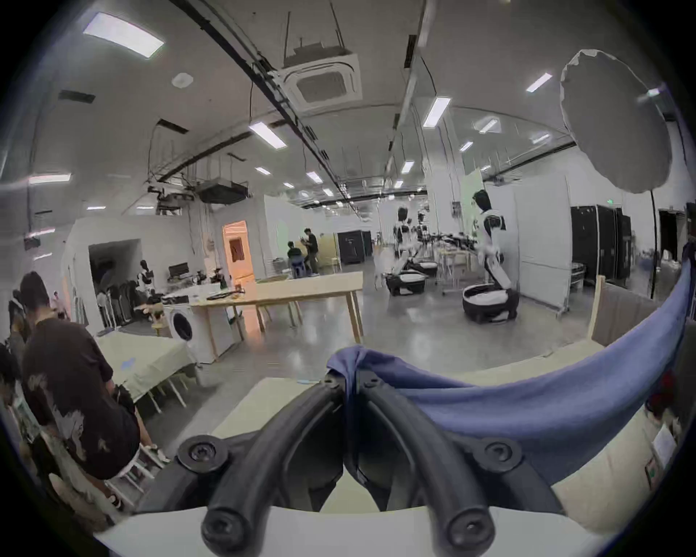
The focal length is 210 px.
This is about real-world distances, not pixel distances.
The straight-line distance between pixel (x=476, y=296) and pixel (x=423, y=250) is 2643 millimetres.
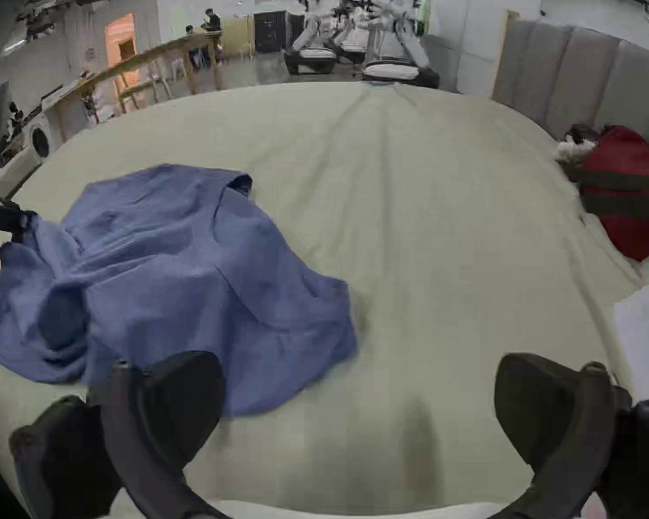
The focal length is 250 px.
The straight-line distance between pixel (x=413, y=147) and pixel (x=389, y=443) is 371 millimetres.
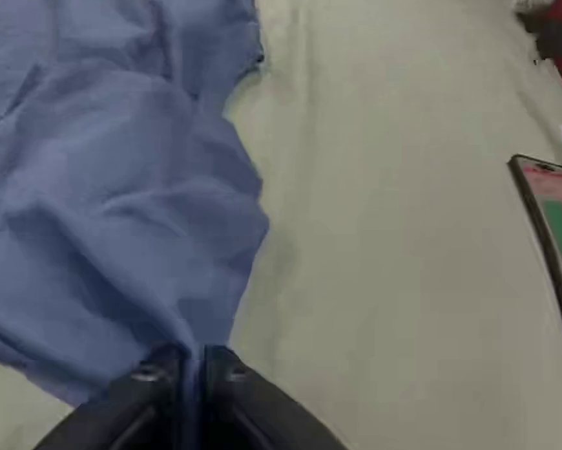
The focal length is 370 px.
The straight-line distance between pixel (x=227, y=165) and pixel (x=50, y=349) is 132 millimetres.
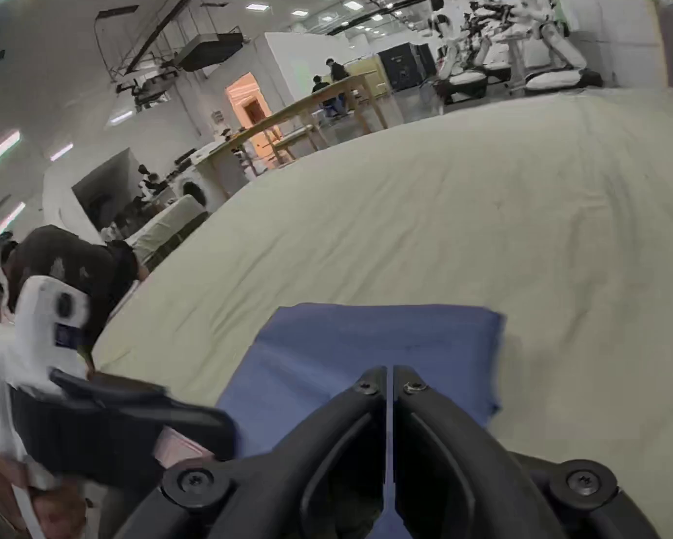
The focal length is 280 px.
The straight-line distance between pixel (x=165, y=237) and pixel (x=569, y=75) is 3301 millimetres.
